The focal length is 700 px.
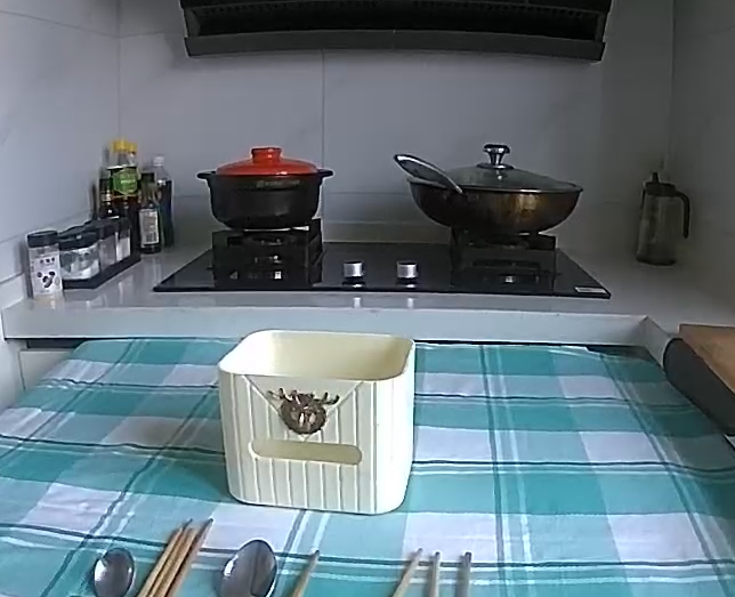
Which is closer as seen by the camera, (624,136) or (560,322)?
(560,322)

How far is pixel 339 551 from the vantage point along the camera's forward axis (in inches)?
20.99

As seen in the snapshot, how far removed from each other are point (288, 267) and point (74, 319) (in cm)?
39.3

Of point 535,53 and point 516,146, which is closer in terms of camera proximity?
point 535,53

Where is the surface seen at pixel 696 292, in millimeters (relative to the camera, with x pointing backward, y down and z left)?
(-1151, -22, -581)

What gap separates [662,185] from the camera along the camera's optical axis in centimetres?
138.2

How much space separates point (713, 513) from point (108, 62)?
1469mm

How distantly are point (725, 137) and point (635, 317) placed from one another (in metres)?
0.475

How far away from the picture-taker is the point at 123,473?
0.657m

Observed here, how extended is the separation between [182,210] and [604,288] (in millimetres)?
956

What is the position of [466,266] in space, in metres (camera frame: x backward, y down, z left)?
(-1.233, -0.057, -0.173)

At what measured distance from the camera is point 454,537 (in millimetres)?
555

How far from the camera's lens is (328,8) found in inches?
53.46

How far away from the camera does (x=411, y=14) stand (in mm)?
1359

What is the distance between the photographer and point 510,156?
1527mm

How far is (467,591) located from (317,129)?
1.231 m

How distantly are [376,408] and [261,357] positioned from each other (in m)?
0.155

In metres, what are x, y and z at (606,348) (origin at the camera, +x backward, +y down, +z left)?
(-1.010, 0.070, -0.358)

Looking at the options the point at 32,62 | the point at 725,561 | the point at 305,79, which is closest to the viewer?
the point at 725,561

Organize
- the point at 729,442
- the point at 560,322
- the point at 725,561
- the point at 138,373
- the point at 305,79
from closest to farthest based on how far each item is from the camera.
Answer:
the point at 725,561 < the point at 729,442 < the point at 138,373 < the point at 560,322 < the point at 305,79

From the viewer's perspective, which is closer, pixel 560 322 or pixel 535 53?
pixel 560 322

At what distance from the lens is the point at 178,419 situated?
2.563ft

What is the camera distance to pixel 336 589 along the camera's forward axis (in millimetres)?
487
